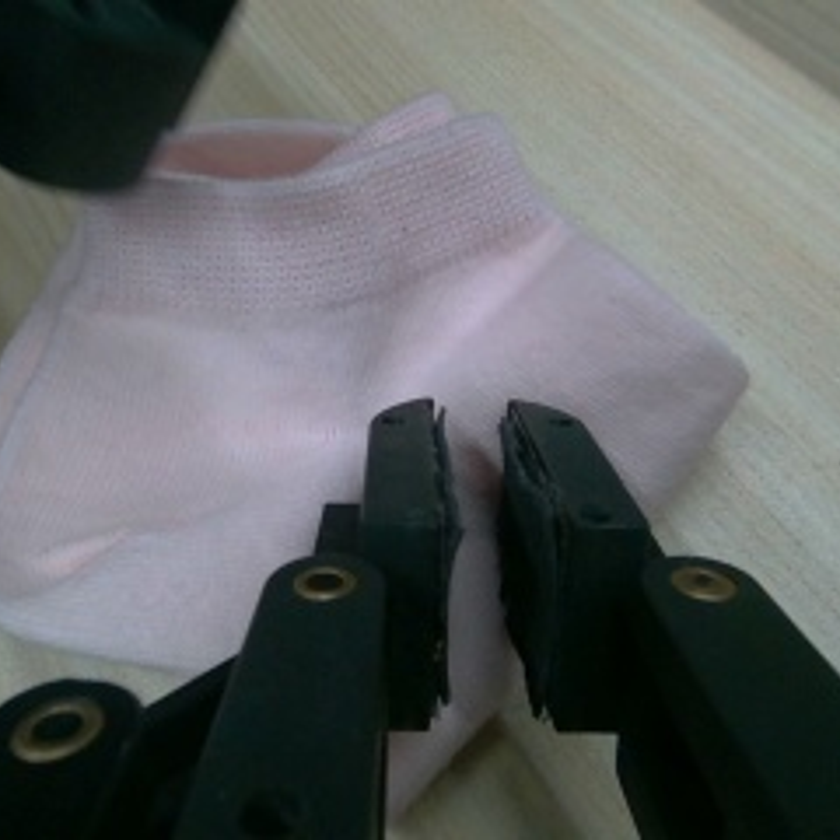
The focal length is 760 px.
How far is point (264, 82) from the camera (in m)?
0.164
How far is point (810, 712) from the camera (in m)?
0.052
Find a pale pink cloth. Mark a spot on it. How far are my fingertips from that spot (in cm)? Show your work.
Where the fingertips would meet: at (464, 478), depth ≈ 11.2 cm
Pale pink cloth: at (330, 271), depth ≈ 10.3 cm
Ahead = object depth − fingertip depth = 10.3 − 11.2 = -0.9 cm
Right of the fingertips ≈ -1.9 cm
Down from the fingertips ≈ -2.9 cm
Total distance = √(ahead² + right² + down²) = √((-0.9)² + (-1.9)² + (-2.9)²) = 3.6 cm
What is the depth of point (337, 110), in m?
0.159
